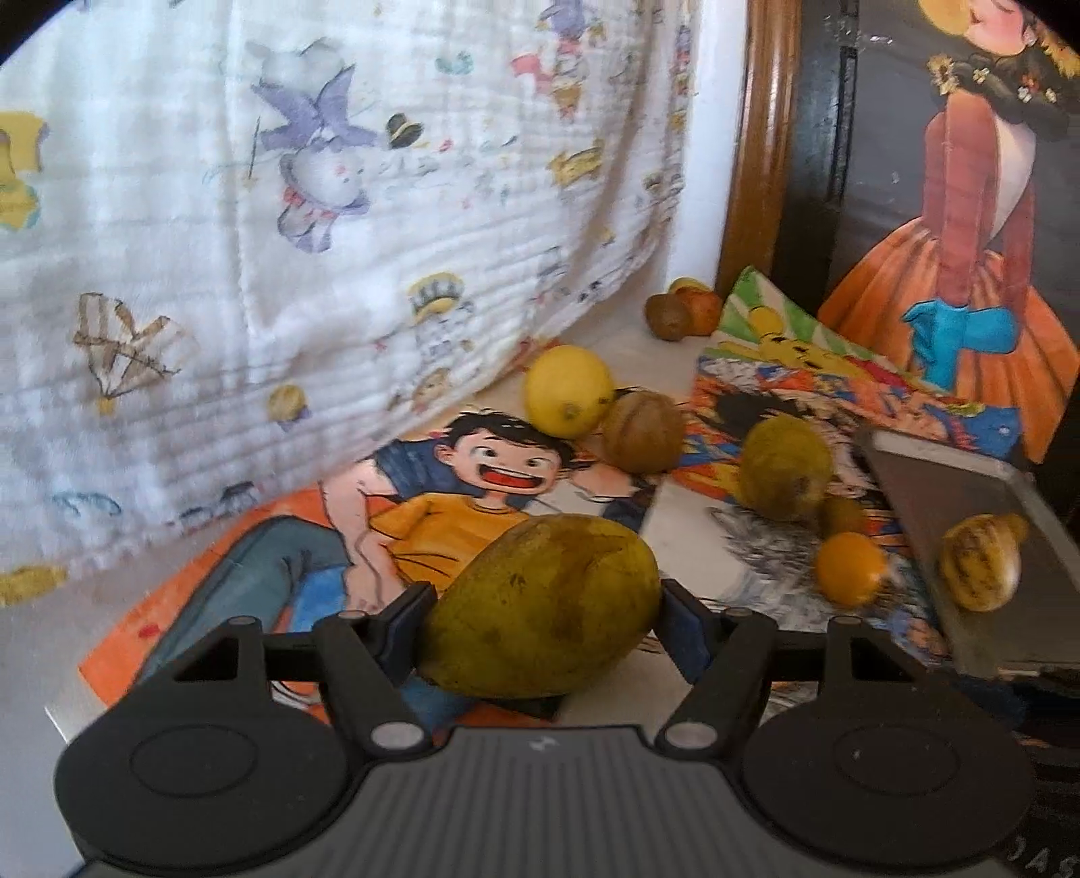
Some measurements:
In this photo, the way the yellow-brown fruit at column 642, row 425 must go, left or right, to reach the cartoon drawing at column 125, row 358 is left.
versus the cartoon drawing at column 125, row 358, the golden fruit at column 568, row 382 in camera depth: farther
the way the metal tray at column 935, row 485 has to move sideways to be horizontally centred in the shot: left.
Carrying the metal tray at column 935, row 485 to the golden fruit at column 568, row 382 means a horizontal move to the left in the frame.
